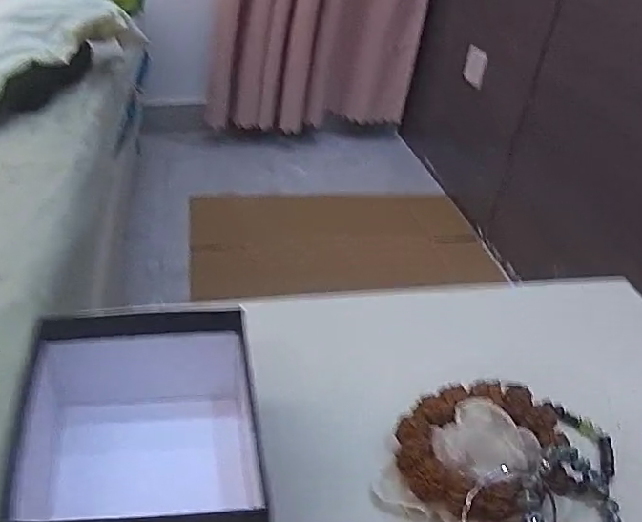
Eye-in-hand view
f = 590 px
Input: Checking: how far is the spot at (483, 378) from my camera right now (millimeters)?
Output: roughly 340 mm
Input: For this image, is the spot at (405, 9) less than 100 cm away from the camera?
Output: no
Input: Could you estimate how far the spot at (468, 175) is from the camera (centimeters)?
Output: roughly 147 cm
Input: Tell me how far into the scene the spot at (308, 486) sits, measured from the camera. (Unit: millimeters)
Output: roughly 267 mm
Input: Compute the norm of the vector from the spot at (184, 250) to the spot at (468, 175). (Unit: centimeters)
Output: roughly 72 cm
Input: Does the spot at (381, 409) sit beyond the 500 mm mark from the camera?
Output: no
